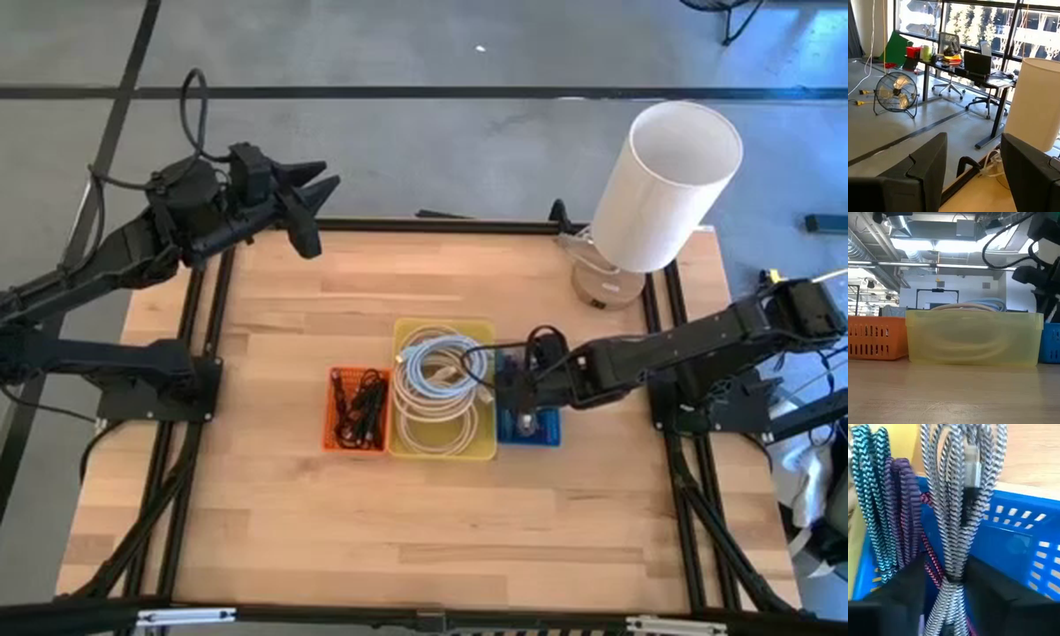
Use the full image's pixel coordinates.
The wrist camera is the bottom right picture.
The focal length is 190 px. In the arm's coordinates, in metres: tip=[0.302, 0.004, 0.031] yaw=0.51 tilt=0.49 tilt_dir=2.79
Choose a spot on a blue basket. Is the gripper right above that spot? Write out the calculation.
Blue basket: at (1046, 541)
Going straight down, the gripper lands at: (959, 552)
Gap right in the image ≈ 0.059 m
Gap up in the image ≈ 0.011 m
Image right, in the arm's axes = (cos(yaw), sin(yaw)) = (cos(0.51), sin(0.51)) = (0.873, 0.488)
Image up, in the arm's axes = (-sin(yaw), cos(yaw)) = (-0.488, 0.873)
Move = gap right × image right + gap up × image up = 0.059 × (0.873, 0.488) + 0.011 × (-0.488, 0.873) = (0.046, 0.038) m
New position = tip + move = (0.302, 0.004) + (0.046, 0.038) = (0.348, 0.042) m
Distance to move = √(0.046² + 0.038²) = 0.060 m
Lined up (within 0.02 m)? 0.060 ≥ 0.02, so no
